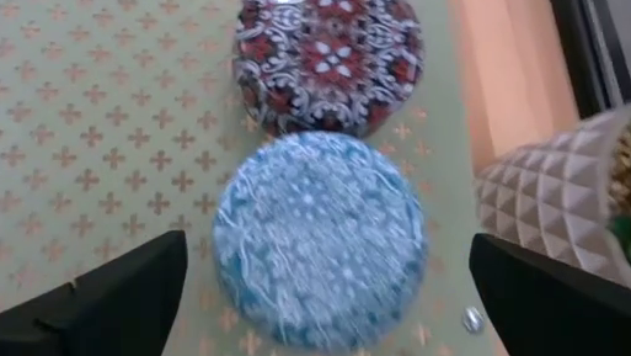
### Q: distance between the blue holder @ x=320, y=237 and the purple patterned holder @ x=327, y=47?
(A) 0.059 m
(B) 0.039 m
(C) 0.026 m
(D) 0.089 m
(A) 0.059 m

### Q: distance between the point at x=551, y=125 and the point at x=31, y=226?
(A) 0.399 m
(B) 0.686 m
(C) 0.135 m
(D) 0.232 m
(A) 0.399 m

### Q: distance between the point at x=292, y=158 and the point at x=565, y=127?
(A) 0.354 m
(B) 0.611 m
(A) 0.354 m

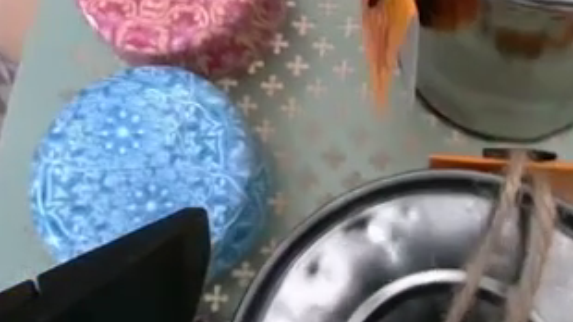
### Q: distance between the point at x=305, y=306 and the point at x=233, y=282?
(A) 0.322 m
(B) 0.176 m
(C) 0.587 m
(D) 0.096 m
(D) 0.096 m

### Q: distance between the point at x=344, y=304 and the point at x=30, y=315?
(A) 0.048 m
(B) 0.025 m
(A) 0.048 m

### Q: distance between the point at x=128, y=319 and the point at x=370, y=252?
(A) 0.016 m
(B) 0.010 m
(C) 0.025 m
(D) 0.039 m
(D) 0.039 m

